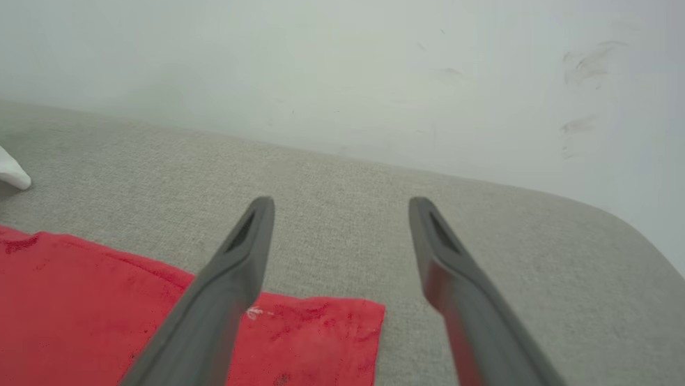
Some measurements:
How far away from the viewer does the white wall at x=380, y=43 sit? Round it. Answer in a sentence.
Answer:
The depth is 49 centimeters.
How far away from the viewer does pixel x=405, y=154 sit? Round it. Answer in a sentence.
Answer:
The depth is 58 centimeters.
How far away from the viewer does pixel x=416, y=85 sit? Round it. Answer in a sentence.
Answer:
The depth is 52 centimeters.
